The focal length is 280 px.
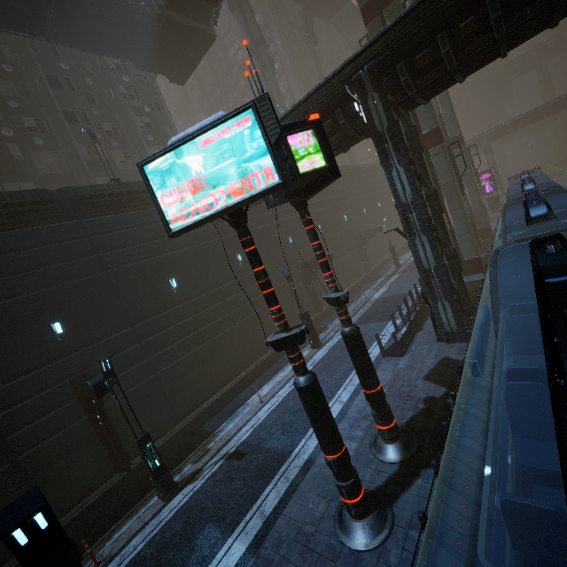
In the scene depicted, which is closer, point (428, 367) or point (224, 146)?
point (224, 146)

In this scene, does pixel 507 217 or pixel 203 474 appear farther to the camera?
pixel 507 217

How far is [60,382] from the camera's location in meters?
12.6

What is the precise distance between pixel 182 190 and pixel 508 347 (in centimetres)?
888

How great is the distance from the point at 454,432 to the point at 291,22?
74175 millimetres

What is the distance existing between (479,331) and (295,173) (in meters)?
4.69

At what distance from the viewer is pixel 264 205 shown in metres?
24.4

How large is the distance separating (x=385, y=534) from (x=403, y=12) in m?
14.3

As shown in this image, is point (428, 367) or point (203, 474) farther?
point (428, 367)

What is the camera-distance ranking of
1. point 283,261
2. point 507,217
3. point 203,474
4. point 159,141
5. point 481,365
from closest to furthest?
point 481,365, point 203,474, point 507,217, point 283,261, point 159,141

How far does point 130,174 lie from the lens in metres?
28.2

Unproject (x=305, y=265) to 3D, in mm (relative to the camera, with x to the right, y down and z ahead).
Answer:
(1925, -1611, 25141)

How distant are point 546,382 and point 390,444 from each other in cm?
588

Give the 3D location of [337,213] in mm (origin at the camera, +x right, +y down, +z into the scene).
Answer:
(6334, -8218, 33500)

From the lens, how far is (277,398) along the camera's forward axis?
14.1 meters

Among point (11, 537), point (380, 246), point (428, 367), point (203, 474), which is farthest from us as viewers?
point (380, 246)

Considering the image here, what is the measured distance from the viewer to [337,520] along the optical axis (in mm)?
7008

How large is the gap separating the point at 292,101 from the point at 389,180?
53537 mm

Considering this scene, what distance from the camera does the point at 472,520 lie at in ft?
18.5

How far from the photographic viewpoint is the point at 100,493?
12.2 meters

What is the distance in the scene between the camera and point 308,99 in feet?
39.0

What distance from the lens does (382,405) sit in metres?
8.25

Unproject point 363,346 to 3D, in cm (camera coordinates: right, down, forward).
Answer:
(228, 180, 805)
